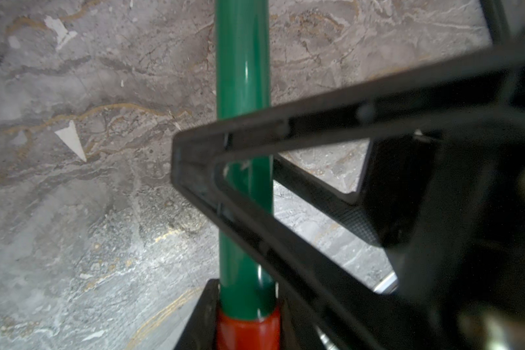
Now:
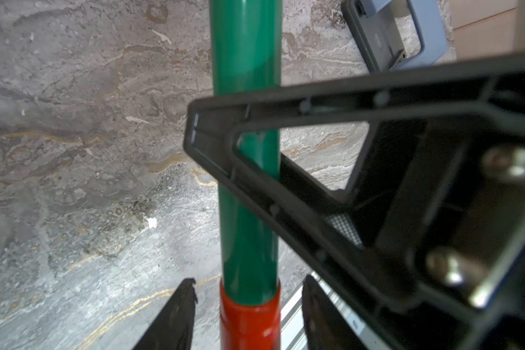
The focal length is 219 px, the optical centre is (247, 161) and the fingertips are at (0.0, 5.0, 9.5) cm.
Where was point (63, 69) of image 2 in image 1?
[157, 38]
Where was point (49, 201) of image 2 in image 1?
[142, 173]
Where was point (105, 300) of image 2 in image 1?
[185, 274]
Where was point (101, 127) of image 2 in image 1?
[189, 101]
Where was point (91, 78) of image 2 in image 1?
[182, 48]
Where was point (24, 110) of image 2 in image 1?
[123, 81]
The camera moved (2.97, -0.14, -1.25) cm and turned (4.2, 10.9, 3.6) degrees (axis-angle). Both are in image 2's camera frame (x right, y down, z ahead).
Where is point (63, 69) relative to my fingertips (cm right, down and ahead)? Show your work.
Match in image 1: (157, 38)
Lens distortion: small
With the camera's turn undone = (157, 38) rotated by (-4.2, -10.9, -3.6) degrees = (100, 54)
Shift in x = 100 - 63 = 37 px
Pixels from centre = 100 - 247 = -147 px
Depth = (focal length * move right - pixels from centre * move ahead) / shift = (219 * 2.97 - (-147) * (-1.25)) / 37 = (650.43 - 183.75) / 37 = 466.68 / 37 = 12.6 cm
Right of the camera ~ -10.6 cm
Down from the camera ~ -5.0 cm
Offset = (right, down, depth) - fingertips = (-10.6, -5.0, 12.6) - (0.0, 5.0, 9.5) = (-10.6, -10.0, 3.1) cm
Between the fingers? no
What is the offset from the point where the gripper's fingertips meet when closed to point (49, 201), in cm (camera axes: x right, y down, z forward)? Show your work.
Match in image 1: (142, 173)
Lens distortion: small
With the camera's turn undone = (142, 173) rotated by (-4.2, -10.9, -3.6) degrees = (85, 201)
Shift in x = 85 - 49 = 36 px
Pixels from centre = 85 - 247 = -162 px
Depth = (focal length * move right - pixels from centre * move ahead) / shift = (219 * 2.97 - (-162) * (-1.25)) / 36 = (650.43 - 202.5) / 36 = 447.93 / 36 = 12.4 cm
Right of the camera ~ -11.2 cm
Down from the camera ~ 2.1 cm
Offset = (right, down, depth) - fingertips = (-11.2, 2.1, 12.4) - (0.0, 5.0, 9.5) = (-11.2, -2.9, 2.9) cm
Between the fingers? no
